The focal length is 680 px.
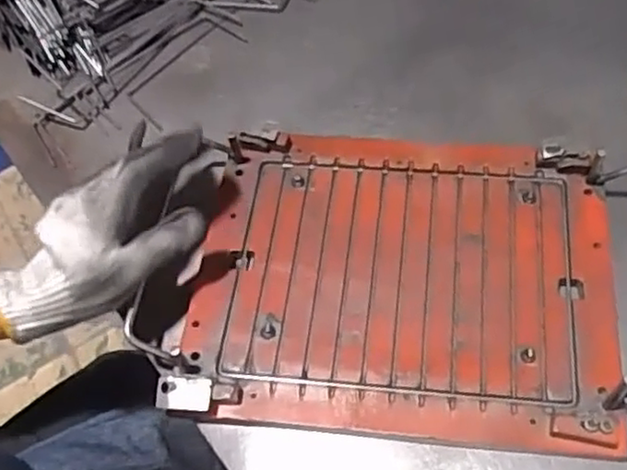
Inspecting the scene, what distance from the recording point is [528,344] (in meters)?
0.463

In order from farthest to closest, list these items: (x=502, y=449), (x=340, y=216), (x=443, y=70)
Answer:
(x=443, y=70), (x=340, y=216), (x=502, y=449)

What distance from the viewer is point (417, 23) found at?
68.0cm

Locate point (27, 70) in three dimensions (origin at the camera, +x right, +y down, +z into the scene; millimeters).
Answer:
(-271, -156, 664)

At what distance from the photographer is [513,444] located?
433 millimetres

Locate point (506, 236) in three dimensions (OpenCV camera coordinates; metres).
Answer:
(0.147, 0.001, 0.509)

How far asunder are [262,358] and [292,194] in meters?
0.139

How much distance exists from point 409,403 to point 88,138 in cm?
37.8

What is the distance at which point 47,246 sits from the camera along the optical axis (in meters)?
0.456

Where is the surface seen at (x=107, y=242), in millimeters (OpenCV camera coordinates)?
(-135, 5, 456)

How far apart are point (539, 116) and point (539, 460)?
286mm

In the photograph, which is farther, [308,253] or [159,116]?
[159,116]

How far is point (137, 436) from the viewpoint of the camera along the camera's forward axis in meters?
0.578

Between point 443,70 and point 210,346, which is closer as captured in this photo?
point 210,346

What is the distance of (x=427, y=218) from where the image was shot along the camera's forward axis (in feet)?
1.722

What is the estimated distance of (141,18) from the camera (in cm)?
67.3

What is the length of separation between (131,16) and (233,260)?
29.4 cm

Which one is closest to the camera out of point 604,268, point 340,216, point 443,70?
point 604,268

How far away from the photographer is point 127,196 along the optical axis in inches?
18.07

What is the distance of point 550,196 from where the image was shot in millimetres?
524

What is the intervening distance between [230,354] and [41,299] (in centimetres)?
12.9

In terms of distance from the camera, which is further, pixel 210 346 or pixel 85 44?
pixel 85 44

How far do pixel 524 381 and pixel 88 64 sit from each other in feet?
1.580
